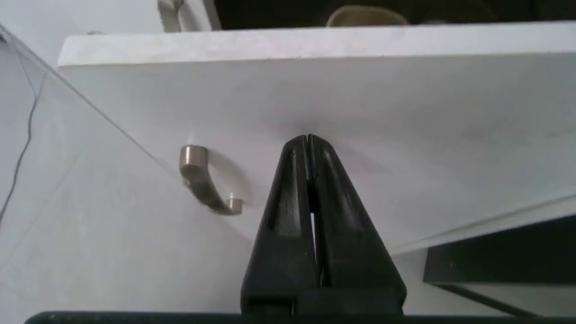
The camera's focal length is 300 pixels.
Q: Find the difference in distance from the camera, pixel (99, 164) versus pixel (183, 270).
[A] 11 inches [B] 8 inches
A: [B] 8 inches
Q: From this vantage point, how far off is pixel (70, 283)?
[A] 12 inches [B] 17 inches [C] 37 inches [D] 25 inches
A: [C] 37 inches
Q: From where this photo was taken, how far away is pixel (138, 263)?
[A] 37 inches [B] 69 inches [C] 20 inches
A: [A] 37 inches
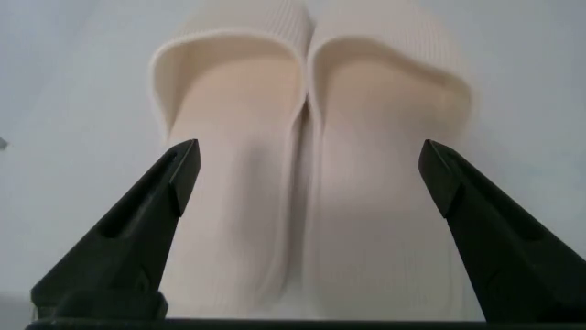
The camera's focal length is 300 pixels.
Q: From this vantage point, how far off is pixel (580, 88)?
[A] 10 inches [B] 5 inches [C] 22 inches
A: [A] 10 inches
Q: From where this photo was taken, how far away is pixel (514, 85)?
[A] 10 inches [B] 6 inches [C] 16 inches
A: [A] 10 inches
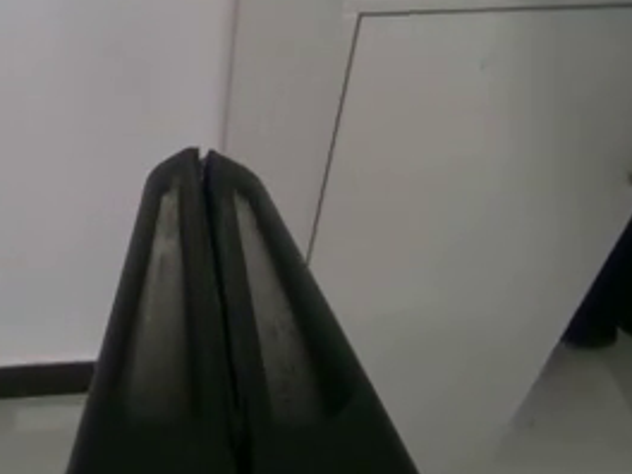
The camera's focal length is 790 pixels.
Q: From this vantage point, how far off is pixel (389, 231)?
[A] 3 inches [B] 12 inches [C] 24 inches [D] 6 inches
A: [C] 24 inches
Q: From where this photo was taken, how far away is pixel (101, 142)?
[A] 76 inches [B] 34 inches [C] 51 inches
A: [B] 34 inches
